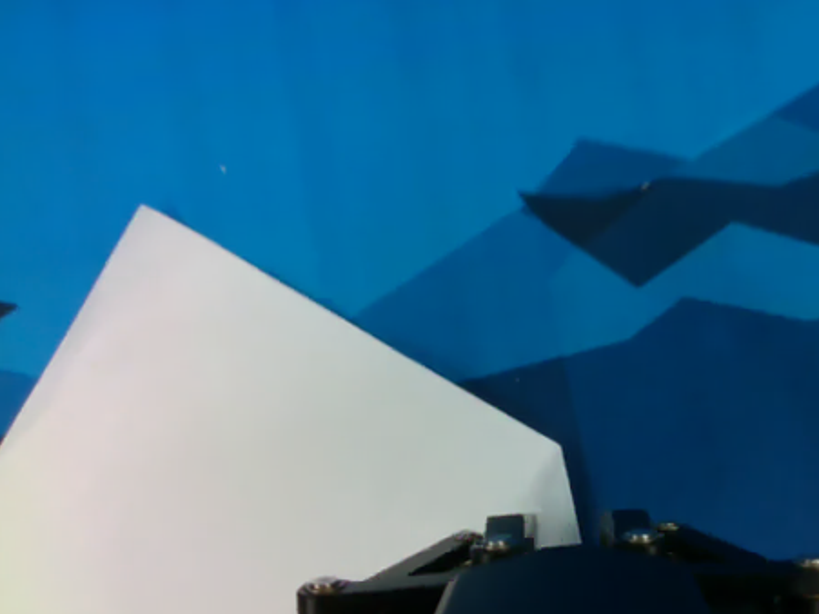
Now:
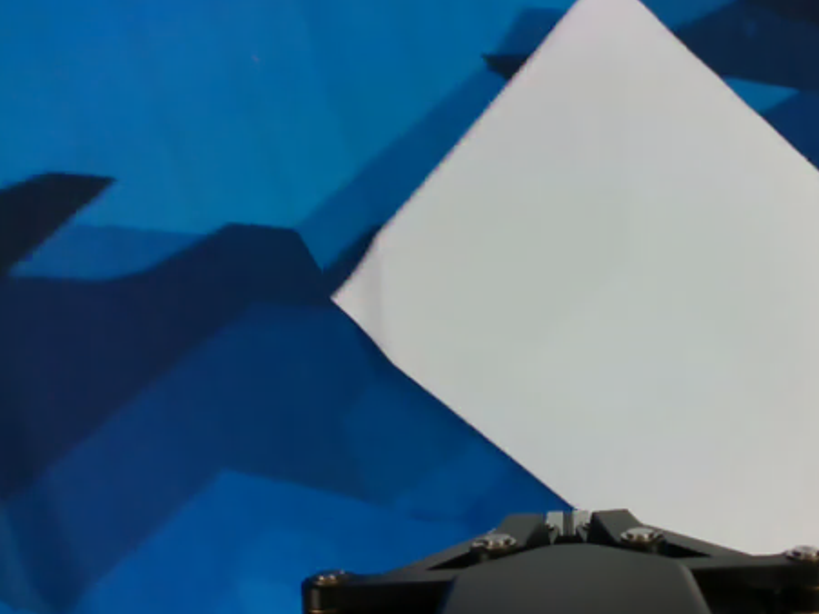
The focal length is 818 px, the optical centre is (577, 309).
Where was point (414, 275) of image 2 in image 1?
[393, 480]
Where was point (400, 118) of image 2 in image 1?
[403, 266]
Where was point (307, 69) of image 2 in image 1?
[290, 192]
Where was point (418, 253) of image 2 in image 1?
[402, 450]
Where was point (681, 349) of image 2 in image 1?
out of view
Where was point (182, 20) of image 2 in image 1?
[139, 115]
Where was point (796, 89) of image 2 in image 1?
out of view
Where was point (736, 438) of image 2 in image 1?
out of view
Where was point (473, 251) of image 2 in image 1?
[478, 455]
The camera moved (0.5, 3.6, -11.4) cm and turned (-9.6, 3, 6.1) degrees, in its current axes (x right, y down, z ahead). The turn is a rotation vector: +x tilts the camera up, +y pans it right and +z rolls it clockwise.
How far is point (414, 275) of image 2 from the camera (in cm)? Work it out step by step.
In image 1: (393, 480)
Lens distortion: small
Without the rotation = (393, 480) rotated by (9.6, -3, -6.1) degrees = (364, 363)
Disparity in y = 363 - 275 = 88 px
Pixels from centre = 363 - 309 = 54 px
Depth = (focal length * move down - pixels from centre * move ahead) / disparity = (818 * 3.6 - 54 * (-11.4)) / 88 = (2944.8 - (-615.6)) / 88 = 3560.4 / 88 = 40.5 cm
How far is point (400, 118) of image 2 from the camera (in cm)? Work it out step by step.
In image 1: (403, 266)
Lens distortion: small
Without the rotation = (403, 266) rotated by (9.6, -3, -6.1) degrees = (342, 147)
Disparity in x = 342 - 400 = -58 px
Pixels from centre = 342 - 577 = -235 px
Depth = (focal length * move right - pixels from centre * move ahead) / disparity = (818 * 0.5 - (-235) * (-11.4)) / (-58) = (409 - 2679) / (-58) = -2270 / (-58) = 39.1 cm
